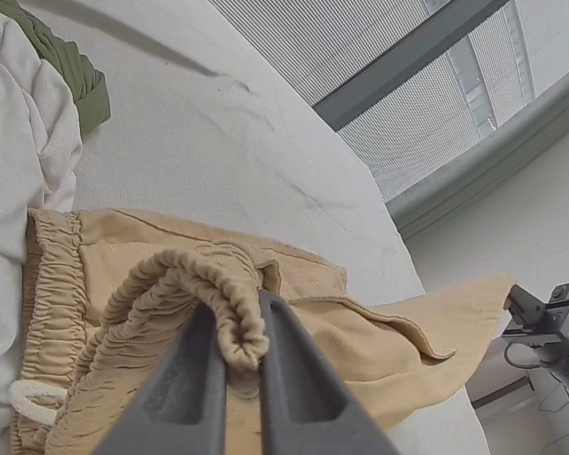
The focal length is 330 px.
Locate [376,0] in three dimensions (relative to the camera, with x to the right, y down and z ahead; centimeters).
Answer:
(39.4, -85.4, 108.0)

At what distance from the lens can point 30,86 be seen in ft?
0.53

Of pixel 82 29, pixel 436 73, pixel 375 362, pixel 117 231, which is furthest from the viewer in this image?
pixel 436 73

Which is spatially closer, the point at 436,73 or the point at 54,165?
the point at 54,165

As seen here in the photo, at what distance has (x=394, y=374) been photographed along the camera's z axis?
0.367 ft

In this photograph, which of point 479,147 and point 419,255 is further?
point 419,255

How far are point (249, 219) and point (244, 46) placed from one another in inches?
27.82

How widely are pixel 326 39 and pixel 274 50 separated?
219 millimetres

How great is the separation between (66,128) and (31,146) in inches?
1.35

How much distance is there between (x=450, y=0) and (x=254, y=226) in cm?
142.8

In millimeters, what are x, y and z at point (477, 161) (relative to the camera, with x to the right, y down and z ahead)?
(1045, -296, 1661)

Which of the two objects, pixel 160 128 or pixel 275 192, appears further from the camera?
pixel 275 192

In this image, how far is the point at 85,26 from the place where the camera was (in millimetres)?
279

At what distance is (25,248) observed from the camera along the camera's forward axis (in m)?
0.14

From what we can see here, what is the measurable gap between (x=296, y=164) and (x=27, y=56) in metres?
0.55

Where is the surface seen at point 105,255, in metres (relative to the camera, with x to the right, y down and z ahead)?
(-0.100, 0.021, 0.176)

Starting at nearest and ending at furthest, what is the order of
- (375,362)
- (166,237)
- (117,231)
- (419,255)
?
1. (375,362)
2. (117,231)
3. (166,237)
4. (419,255)

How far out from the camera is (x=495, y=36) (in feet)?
4.09

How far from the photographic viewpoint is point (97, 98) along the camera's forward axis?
0.737ft

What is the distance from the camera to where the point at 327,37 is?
3.804 feet

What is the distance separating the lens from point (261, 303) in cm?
7.9

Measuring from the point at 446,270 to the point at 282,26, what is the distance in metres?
1.63

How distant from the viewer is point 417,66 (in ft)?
4.07
